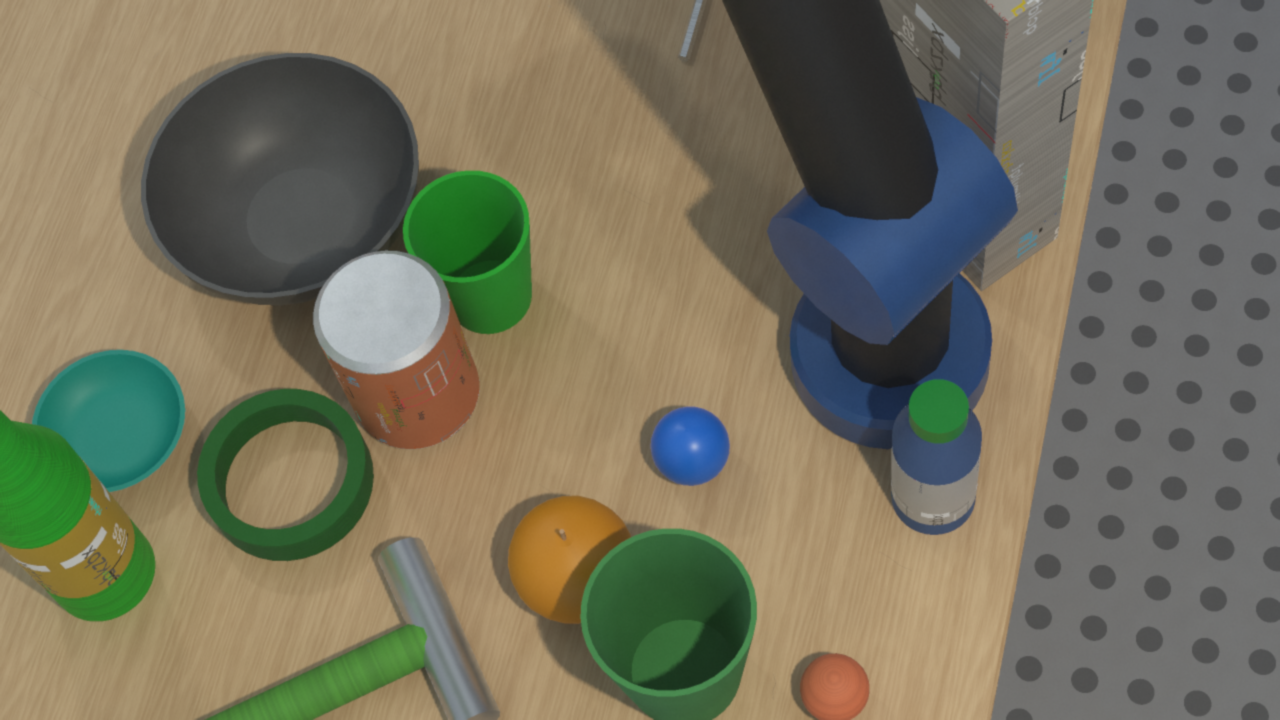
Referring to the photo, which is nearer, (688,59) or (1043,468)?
(688,59)

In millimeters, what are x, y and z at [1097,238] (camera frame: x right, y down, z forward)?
(480, -127, 2337)

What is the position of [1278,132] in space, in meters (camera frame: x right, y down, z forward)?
(0.679, -0.242, 2.371)

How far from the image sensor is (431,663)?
3.922 feet

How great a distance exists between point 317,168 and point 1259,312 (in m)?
1.244

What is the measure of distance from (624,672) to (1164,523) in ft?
3.740

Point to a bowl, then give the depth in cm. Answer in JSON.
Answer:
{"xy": [116, 414], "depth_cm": 130.0}

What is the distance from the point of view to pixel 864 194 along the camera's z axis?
106.5 cm

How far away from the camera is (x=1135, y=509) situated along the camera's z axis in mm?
2204

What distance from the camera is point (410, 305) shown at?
1192 millimetres

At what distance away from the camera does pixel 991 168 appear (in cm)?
109.5

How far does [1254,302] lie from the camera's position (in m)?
2.288

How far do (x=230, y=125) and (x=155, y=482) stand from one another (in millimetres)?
226

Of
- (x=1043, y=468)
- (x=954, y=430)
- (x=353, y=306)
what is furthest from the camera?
(x=1043, y=468)

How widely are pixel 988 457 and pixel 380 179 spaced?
400 mm

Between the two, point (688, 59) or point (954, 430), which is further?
point (688, 59)

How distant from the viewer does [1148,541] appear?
2189 mm

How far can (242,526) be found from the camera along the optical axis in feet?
4.067
